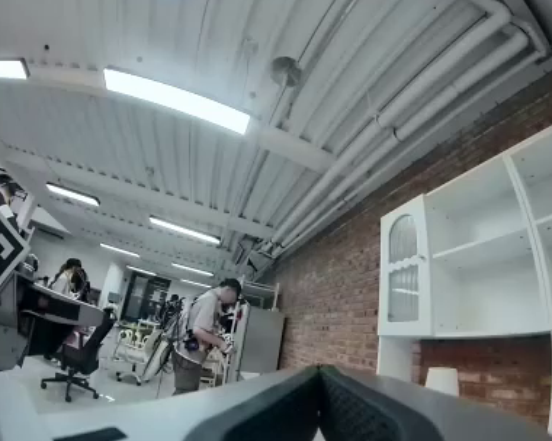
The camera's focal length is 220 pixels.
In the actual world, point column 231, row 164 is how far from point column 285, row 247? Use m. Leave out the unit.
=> 1.44
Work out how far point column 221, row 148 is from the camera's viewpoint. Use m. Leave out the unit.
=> 2.48
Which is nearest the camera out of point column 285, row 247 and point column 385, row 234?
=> point column 385, row 234
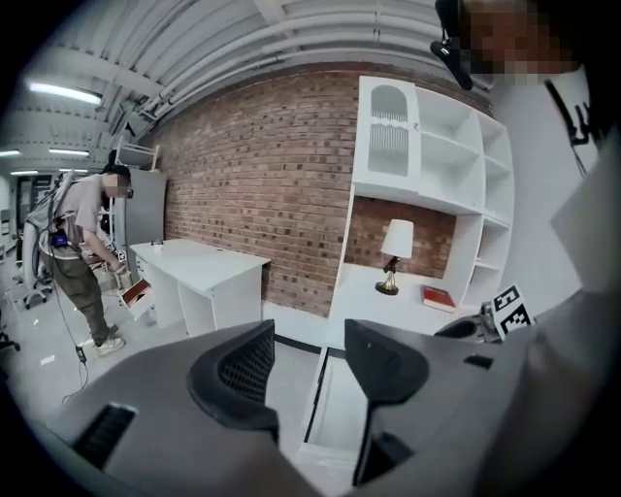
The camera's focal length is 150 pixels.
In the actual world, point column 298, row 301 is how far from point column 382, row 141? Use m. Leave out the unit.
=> 1.15
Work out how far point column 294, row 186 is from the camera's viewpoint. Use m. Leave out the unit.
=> 0.99
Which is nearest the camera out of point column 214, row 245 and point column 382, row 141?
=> point column 382, row 141
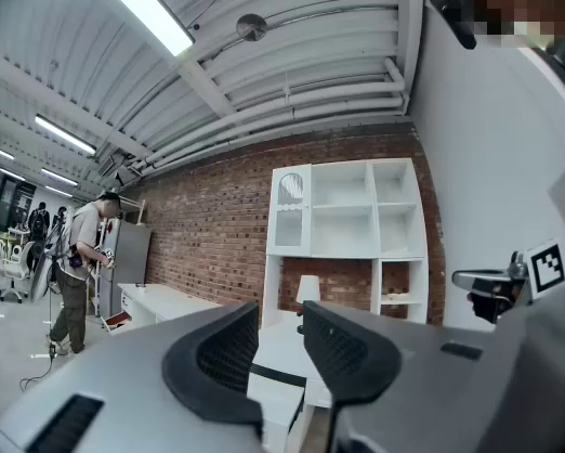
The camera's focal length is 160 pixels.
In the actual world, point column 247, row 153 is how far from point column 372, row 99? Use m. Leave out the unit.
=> 1.43
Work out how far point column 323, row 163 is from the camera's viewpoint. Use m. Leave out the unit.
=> 1.46
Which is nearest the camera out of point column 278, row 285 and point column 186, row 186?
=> point column 278, row 285
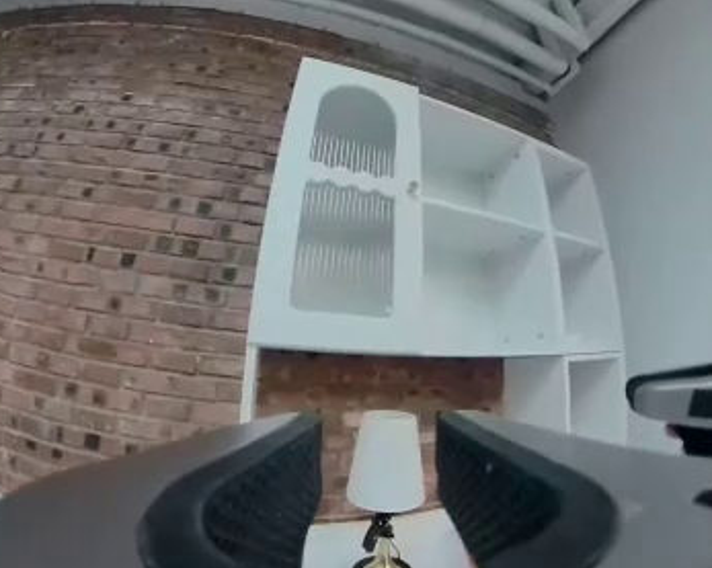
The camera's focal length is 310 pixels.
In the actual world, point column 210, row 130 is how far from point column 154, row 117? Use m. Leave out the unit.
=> 0.20
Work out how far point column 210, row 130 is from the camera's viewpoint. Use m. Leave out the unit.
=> 0.86
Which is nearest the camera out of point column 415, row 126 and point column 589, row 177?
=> point column 415, row 126
